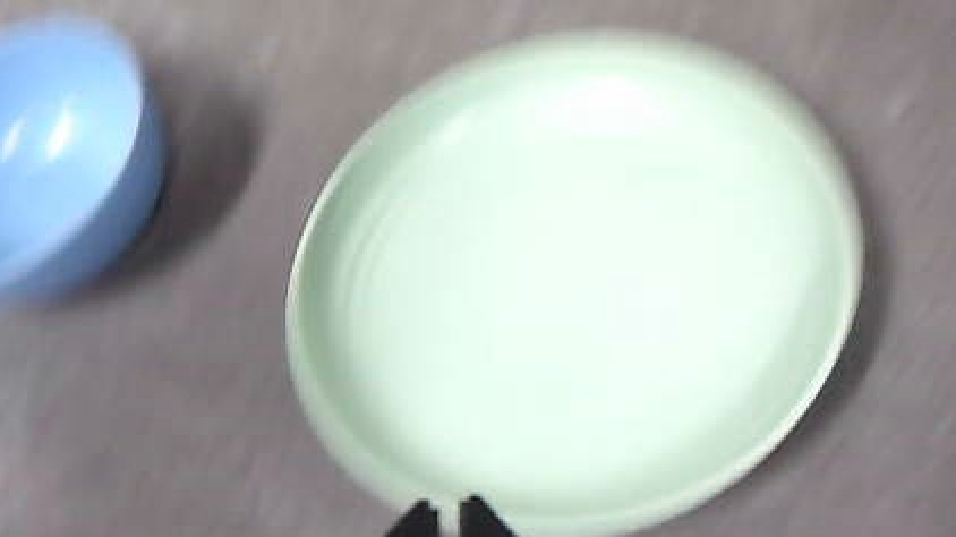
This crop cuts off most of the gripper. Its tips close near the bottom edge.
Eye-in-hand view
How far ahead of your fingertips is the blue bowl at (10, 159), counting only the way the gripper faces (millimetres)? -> Looks like 371 millimetres.
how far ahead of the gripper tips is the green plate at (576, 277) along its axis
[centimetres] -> 25.0 centimetres forward.
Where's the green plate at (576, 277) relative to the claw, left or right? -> Hmm, right.
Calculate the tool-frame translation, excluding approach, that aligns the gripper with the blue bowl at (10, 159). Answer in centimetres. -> Aligning the claw with the blue bowl at (10, 159) in the gripper's frame takes 20.6 centimetres left and 4.8 centimetres down.
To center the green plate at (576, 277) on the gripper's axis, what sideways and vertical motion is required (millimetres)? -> It's 49 millimetres right and 62 millimetres down in the gripper's frame.
